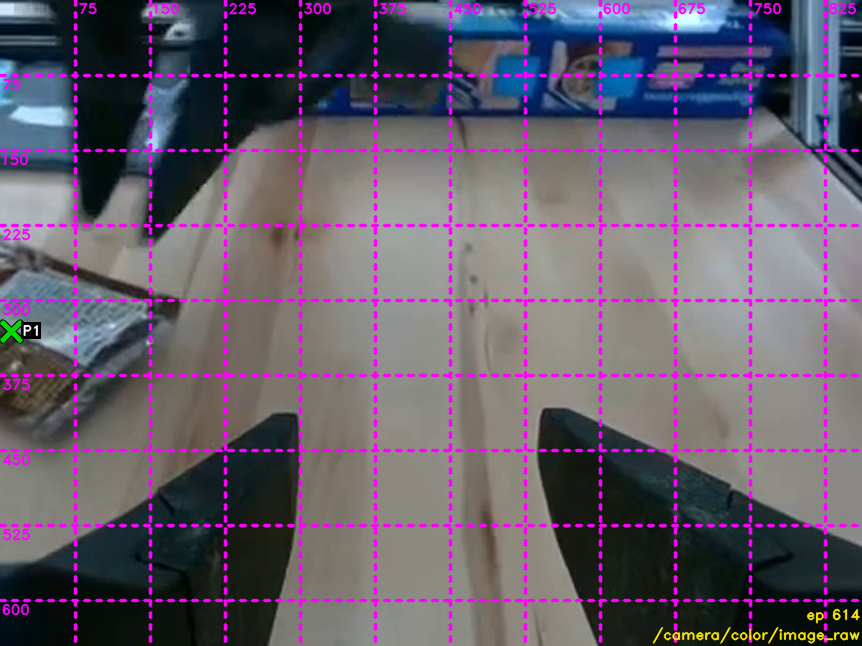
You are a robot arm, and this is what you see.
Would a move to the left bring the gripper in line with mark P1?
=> Yes.
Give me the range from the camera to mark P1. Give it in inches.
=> About 10.5 in.
